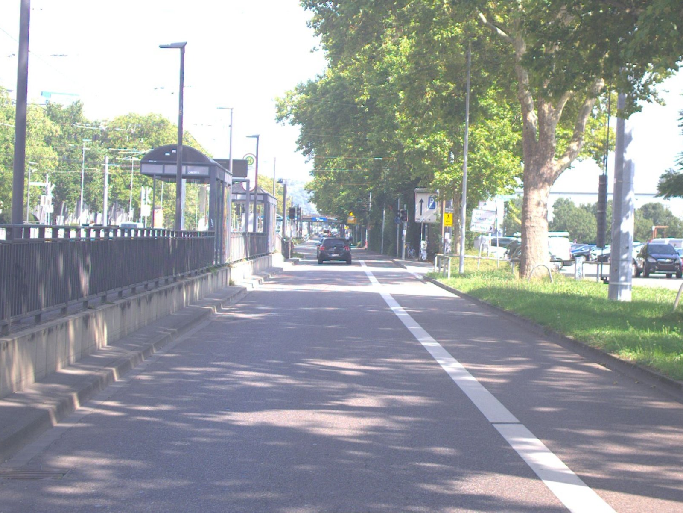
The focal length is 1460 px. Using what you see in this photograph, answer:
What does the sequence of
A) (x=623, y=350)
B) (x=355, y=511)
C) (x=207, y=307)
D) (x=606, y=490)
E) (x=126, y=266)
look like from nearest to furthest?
(x=355, y=511)
(x=606, y=490)
(x=623, y=350)
(x=126, y=266)
(x=207, y=307)

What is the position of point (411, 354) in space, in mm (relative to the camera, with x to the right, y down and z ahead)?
(883, 1222, 18420)

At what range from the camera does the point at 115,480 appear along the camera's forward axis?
9195mm

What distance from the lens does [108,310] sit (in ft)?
55.7

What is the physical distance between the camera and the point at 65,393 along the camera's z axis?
12.6 meters

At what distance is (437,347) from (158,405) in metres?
6.92

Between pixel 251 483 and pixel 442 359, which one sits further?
pixel 442 359

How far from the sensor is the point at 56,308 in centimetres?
1452

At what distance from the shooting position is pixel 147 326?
20321 millimetres

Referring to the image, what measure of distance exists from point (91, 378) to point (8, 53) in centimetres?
2162

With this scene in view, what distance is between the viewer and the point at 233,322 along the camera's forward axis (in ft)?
80.5

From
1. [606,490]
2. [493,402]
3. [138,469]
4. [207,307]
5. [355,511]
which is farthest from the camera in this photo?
[207,307]

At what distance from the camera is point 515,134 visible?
2682 inches

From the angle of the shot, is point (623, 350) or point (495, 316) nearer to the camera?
point (623, 350)

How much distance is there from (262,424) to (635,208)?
866 inches

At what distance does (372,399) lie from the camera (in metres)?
13.5

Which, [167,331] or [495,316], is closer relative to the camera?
[167,331]

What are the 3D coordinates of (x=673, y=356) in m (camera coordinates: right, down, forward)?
(3.71, 1.11, 16.34)

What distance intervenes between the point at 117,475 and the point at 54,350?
4500 millimetres

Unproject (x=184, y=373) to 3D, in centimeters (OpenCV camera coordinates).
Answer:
(-170, 126, 1583)

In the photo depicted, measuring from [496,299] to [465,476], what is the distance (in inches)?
893

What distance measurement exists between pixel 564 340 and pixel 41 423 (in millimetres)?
11512

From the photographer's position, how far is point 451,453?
1024cm
